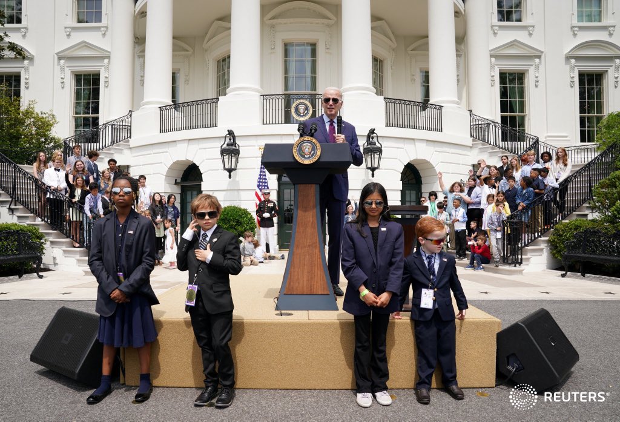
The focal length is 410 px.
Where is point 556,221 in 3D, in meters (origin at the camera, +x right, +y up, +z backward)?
(7.42, -0.33, -12.34)

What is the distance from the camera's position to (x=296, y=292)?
158 inches

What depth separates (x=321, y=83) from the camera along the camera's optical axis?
18.9 meters

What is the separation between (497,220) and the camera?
1139 cm

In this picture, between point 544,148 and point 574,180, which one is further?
point 544,148

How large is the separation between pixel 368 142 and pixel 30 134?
15919mm

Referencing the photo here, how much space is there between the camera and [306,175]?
4.07 m

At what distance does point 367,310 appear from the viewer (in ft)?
10.6

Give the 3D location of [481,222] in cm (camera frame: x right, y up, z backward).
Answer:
(550, -37, -1313)

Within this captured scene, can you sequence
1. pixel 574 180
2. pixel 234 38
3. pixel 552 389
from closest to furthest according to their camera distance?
pixel 552 389, pixel 574 180, pixel 234 38

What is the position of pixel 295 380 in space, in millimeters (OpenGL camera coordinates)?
(-121, -1443, -3486)

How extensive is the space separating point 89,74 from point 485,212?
846 inches

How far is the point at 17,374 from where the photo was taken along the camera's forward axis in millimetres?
3852

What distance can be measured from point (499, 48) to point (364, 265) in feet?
73.1

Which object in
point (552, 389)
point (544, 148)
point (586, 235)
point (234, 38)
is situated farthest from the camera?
point (544, 148)

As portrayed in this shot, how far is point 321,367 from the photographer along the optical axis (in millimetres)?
3475

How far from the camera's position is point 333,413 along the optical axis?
120 inches

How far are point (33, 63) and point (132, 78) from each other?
6417 mm

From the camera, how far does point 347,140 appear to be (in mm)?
4496

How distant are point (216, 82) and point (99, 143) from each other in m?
6.34

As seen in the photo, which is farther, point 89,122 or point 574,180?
point 89,122

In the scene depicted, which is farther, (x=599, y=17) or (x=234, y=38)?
(x=599, y=17)

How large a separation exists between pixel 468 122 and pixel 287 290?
16.0 m
